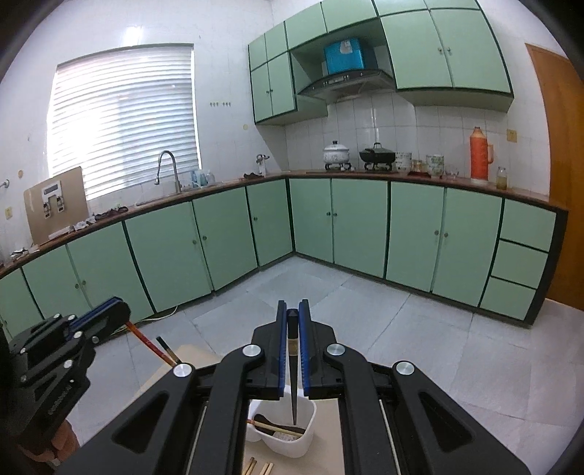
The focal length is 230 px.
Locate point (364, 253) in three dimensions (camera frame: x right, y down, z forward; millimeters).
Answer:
(523, 36, 1575)

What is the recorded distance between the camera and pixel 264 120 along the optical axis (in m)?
1.984

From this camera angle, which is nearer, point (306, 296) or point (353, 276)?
point (306, 296)

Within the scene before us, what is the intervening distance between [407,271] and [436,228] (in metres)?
0.365

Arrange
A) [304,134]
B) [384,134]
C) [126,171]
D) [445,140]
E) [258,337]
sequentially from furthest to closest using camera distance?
[304,134]
[384,134]
[126,171]
[445,140]
[258,337]

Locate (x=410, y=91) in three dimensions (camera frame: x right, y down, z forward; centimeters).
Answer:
(73.0, -97.3, 99.5)

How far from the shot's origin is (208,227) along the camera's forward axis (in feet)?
4.766

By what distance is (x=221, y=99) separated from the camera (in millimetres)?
1762

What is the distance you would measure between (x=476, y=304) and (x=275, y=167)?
2.298 m

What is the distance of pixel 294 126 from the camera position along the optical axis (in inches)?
89.72

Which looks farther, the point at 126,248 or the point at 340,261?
the point at 340,261

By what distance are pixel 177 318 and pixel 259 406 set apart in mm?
1375

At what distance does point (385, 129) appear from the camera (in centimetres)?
159.3

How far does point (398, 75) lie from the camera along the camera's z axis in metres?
0.964

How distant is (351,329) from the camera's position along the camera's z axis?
116.3 centimetres

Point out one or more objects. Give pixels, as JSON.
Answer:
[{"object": "white holder", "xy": [288, 443]}, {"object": "black chopstick", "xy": [292, 376]}]

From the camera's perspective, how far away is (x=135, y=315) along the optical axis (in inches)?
47.23

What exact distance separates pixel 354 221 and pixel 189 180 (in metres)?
1.439
